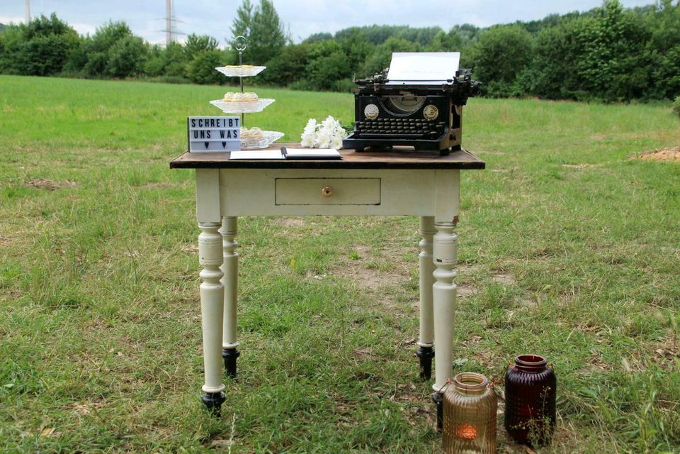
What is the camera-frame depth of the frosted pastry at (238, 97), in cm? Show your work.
Edge pixels: (223, 96), (258, 96)
True size across the line of sight: about 16.7 cm
Size in the image = 258 - 223 = 35 px
Focal length: about 680 px
Distance from the camera = focal length * true size / size in the image = 680 * 16.7 / 35 = 324.5 cm
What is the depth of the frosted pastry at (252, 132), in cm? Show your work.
Edge pixels: (240, 131), (262, 131)
True size across the line of sight: about 10.4 cm
Size in the image = 262 - 240 = 22 px
Distance from the camera = focal length * true size / size in the image = 680 * 10.4 / 22 = 321.5 cm
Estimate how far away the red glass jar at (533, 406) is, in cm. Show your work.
Edge pixels: (530, 354), (530, 447)
True size across the line of sight: about 37.3 cm
Size in the image = 447 - 354 = 93 px
Distance from the camera = focal length * true size / size in the image = 680 * 37.3 / 93 = 272.7 cm
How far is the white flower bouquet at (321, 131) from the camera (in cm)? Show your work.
Edge pixels: (301, 133), (347, 133)
True size across the line of sight: about 21.4 cm
Size in the image = 347 - 301 = 46 px
Distance from the camera = focal length * true size / size in the image = 680 * 21.4 / 46 = 316.3 cm
